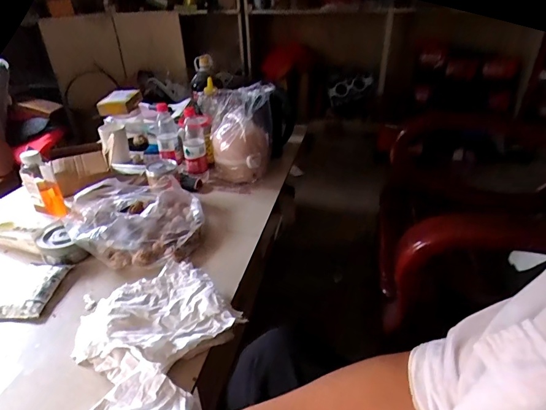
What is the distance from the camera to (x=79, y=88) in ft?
6.802

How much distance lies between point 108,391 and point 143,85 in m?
1.878

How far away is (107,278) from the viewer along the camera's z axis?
75.6 cm

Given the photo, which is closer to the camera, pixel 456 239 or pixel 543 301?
pixel 543 301

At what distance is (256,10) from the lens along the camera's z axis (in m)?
2.104

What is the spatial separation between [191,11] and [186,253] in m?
1.610

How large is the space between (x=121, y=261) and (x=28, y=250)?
0.741ft

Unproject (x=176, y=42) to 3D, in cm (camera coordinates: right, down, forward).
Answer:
(-52.3, -88.7, 200.4)

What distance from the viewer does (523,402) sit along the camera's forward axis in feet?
0.825

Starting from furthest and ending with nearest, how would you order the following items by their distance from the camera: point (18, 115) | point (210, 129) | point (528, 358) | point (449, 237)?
1. point (18, 115)
2. point (210, 129)
3. point (449, 237)
4. point (528, 358)

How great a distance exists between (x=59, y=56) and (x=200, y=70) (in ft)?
3.747

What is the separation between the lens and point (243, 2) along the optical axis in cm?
194.4

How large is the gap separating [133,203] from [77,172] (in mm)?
186

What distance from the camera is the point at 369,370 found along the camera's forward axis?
38.7 cm

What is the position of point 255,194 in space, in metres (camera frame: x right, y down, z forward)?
(-0.049, -0.030, 1.022)

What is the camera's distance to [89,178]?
3.212 feet

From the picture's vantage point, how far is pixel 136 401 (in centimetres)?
52.9

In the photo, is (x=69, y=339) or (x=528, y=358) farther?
(x=69, y=339)

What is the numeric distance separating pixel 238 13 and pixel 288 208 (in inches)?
41.12

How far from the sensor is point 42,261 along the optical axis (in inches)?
30.49

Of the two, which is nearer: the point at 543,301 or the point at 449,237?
the point at 543,301

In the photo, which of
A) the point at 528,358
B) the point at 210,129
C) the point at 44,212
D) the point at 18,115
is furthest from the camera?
the point at 18,115

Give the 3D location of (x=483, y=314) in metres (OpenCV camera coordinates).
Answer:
(0.193, 0.100, 0.337)
